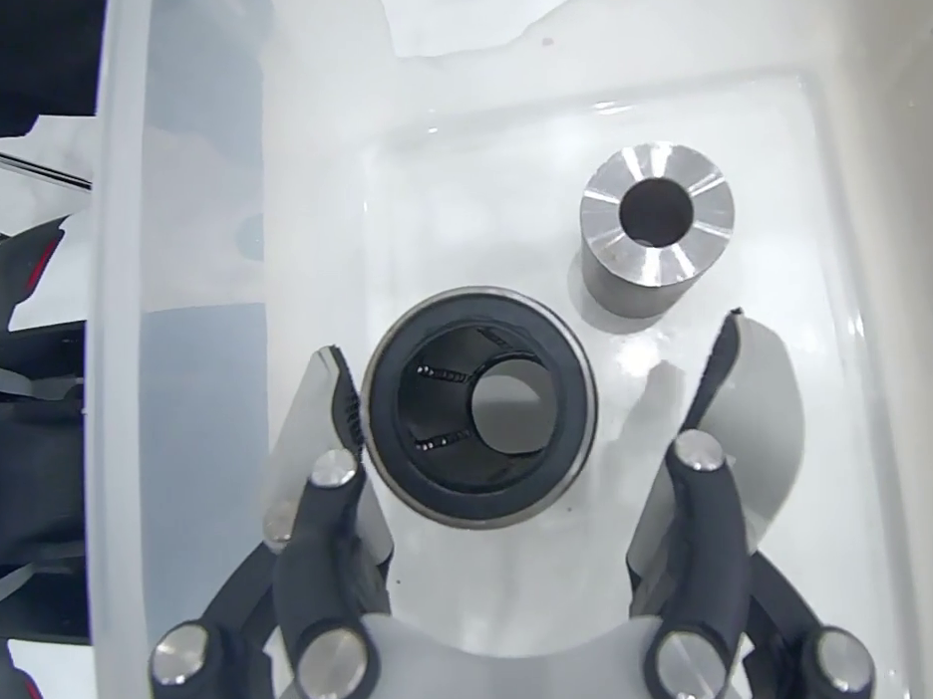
object width the dark metal cylindrical bearing located at x=480, y=397	2.0 inches.
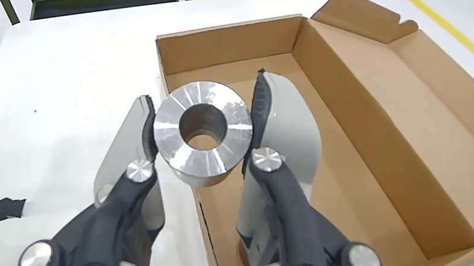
object width the short grey metal cylinder located at x=218, y=101	1.5 inches.
